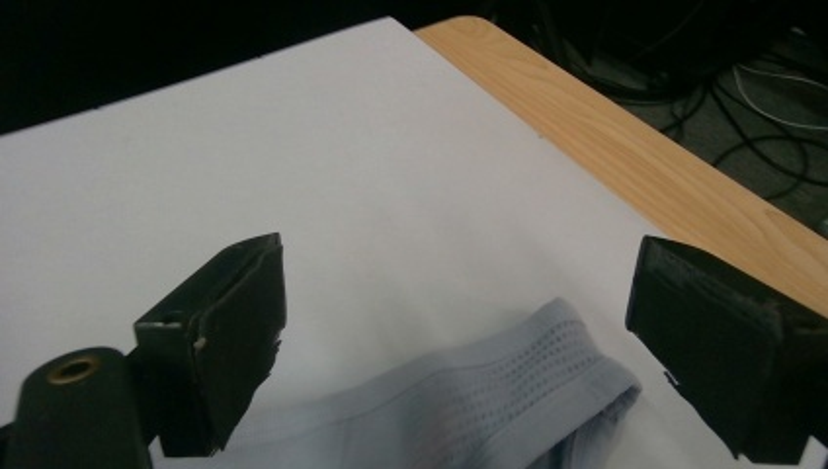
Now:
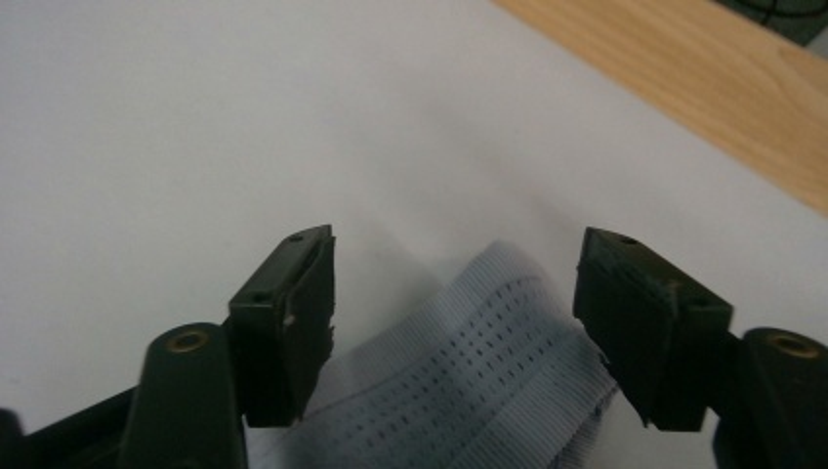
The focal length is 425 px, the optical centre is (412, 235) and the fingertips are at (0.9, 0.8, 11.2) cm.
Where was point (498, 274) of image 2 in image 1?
[558, 316]
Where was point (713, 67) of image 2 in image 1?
[715, 215]
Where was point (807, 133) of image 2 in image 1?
[783, 272]
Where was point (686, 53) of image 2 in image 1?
[695, 202]
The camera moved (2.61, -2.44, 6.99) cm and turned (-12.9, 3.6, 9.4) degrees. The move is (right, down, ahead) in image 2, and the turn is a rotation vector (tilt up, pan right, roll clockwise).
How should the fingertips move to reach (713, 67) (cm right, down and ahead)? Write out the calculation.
Match in image 1: (715, 215)
Lens distortion: small
Without the rotation = (715, 215) rotated by (12.9, -3.6, -9.4) degrees = (675, 71)
Disparity in x = 675 - 713 = -38 px
Pixels from centre = 675 - 412 = 263 px
Depth = (focal length * move right - pixels from centre * move ahead) / disparity = (425 * 2.61 - 263 * 6.99) / (-38) = (1109.25 - 1838.37) / (-38) = -729.12 / (-38) = 19.2 cm
Right of the camera ≈ 13.8 cm
Down from the camera ≈ -7.7 cm
Offset = (right, down, depth) - fingertips = (13.8, -7.7, 19.2) - (0.9, 0.8, 11.2) = (12.9, -8.5, 8.0) cm
Between the fingers? no
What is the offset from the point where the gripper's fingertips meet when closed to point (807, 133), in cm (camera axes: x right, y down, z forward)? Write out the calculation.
Match in image 1: (783, 272)
Lens distortion: small
Without the rotation = (783, 272) rotated by (12.9, -3.6, -9.4) degrees = (739, 119)
Disparity in x = 739 - 807 = -68 px
Pixels from centre = 739 - 412 = 327 px
Depth = (focal length * move right - pixels from centre * move ahead) / disparity = (425 * 2.61 - 327 * 6.99) / (-68) = (1109.25 - 2285.73) / (-68) = -1176.48 / (-68) = 17.3 cm
Right of the camera = (x - centre x) * depth / focal length = (807 - 412) * 17.3 / 425 = 16.1 cm
Down from the camera = (y - centre y) * depth / focal length = (133 - 235) * 17.3 / 425 = -4.2 cm
Offset = (right, down, depth) - fingertips = (16.1, -4.2, 17.3) - (0.9, 0.8, 11.2) = (15.2, -5.0, 6.1) cm
Between the fingers? no
